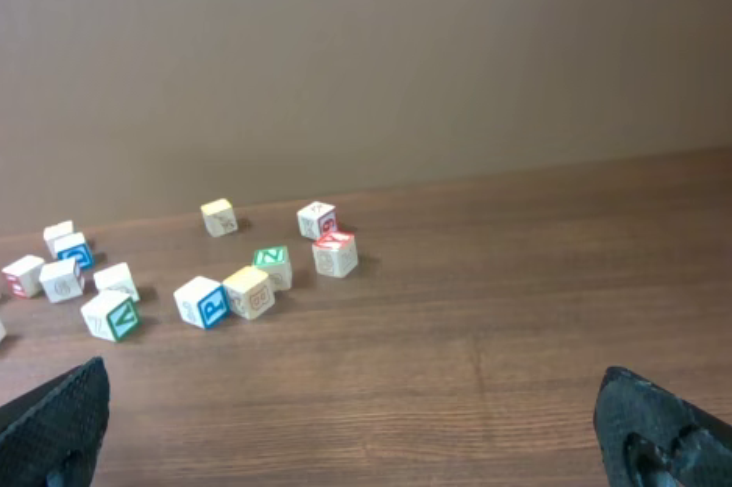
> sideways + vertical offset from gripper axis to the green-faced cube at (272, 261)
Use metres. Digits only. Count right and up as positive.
(-0.074, -0.163)
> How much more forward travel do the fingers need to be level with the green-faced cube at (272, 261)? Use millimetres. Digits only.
320
